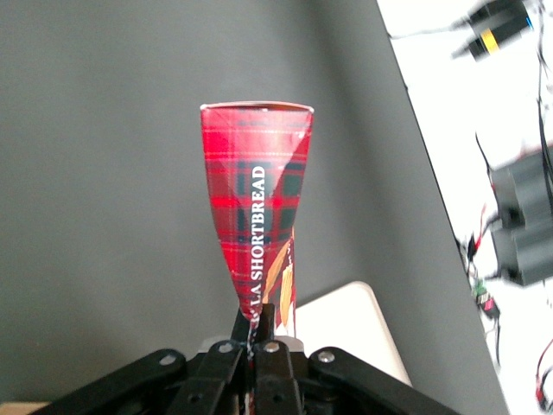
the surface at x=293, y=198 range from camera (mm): 119
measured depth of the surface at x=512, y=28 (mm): 647
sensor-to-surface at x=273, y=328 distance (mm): 138
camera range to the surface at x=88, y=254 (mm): 595
